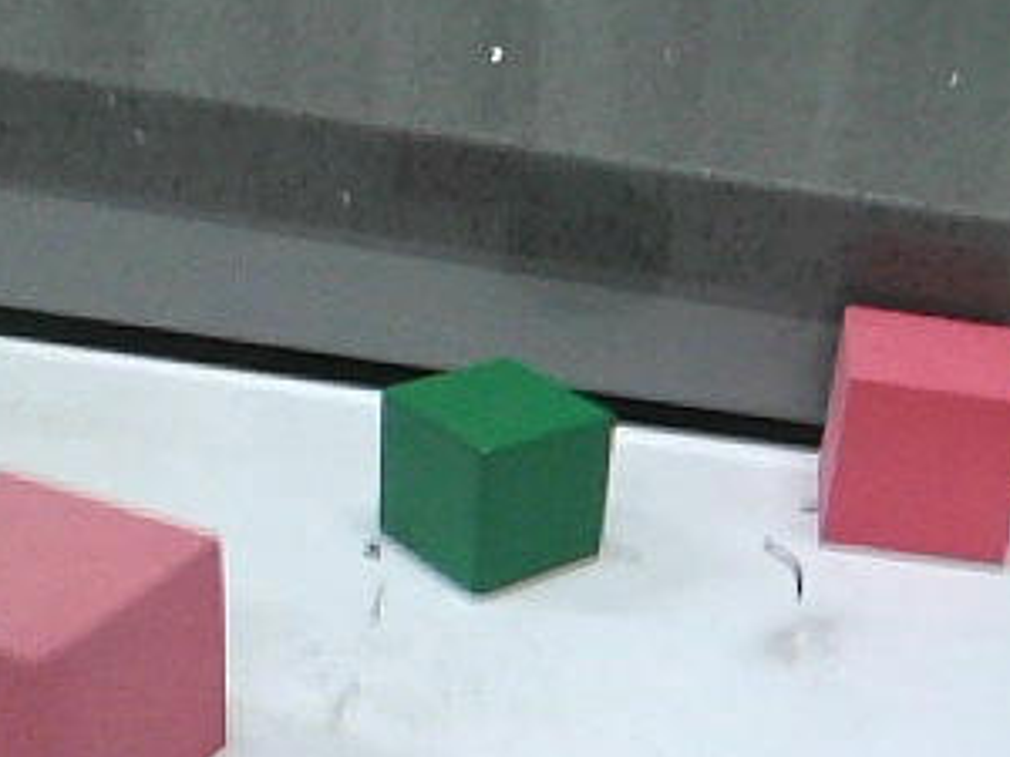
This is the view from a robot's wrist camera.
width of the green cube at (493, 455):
64 millimeters
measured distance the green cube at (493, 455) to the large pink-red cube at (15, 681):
153 millimeters
